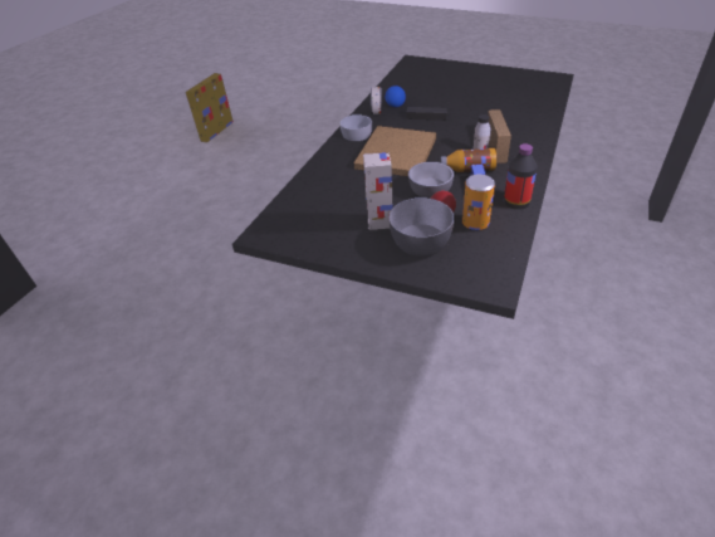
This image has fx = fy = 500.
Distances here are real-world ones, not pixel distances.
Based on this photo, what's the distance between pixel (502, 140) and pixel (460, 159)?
Roughly 13.6 cm
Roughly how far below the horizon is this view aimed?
Roughly 42°
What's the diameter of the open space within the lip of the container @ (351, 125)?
Roughly 9.3 cm
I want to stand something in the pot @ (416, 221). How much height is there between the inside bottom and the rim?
Roughly 6.7 cm
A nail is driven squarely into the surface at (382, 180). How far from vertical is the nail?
Roughly 90°
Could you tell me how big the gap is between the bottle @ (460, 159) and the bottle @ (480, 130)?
Roughly 2.6 cm
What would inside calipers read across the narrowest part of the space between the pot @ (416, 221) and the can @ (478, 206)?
Roughly 4.4 cm
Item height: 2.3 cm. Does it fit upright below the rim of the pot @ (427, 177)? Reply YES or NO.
YES
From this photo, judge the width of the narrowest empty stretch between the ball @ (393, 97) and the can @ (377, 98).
Roughly 1.3 cm
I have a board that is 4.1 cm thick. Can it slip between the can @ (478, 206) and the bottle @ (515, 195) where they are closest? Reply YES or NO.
YES
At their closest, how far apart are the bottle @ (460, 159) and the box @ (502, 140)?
Roughly 1.2 cm
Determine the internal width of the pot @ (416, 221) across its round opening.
Roughly 14.5 cm
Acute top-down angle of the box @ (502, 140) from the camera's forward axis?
Roughly 5°
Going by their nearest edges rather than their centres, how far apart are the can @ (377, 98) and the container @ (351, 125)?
Roughly 6.5 cm
